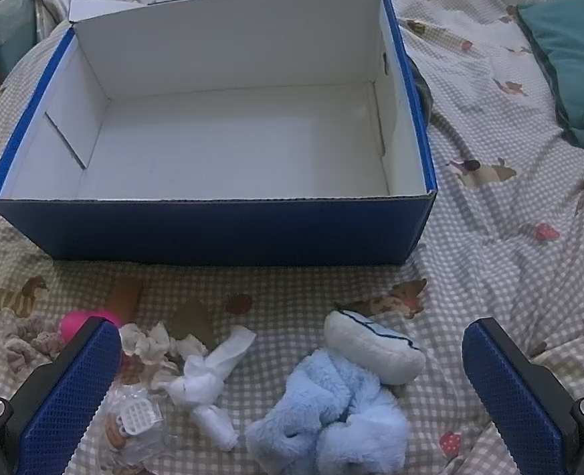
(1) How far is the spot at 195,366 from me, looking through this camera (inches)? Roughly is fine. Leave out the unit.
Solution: 9
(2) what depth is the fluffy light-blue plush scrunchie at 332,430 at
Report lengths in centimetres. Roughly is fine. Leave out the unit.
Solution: 18
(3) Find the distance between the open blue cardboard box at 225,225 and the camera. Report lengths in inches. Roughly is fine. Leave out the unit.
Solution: 11
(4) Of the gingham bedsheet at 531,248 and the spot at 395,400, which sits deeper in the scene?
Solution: gingham bedsheet at 531,248
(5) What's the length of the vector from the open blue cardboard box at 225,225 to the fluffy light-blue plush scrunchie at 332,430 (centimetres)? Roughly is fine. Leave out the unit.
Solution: 15
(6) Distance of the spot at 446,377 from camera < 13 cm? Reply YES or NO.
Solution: NO
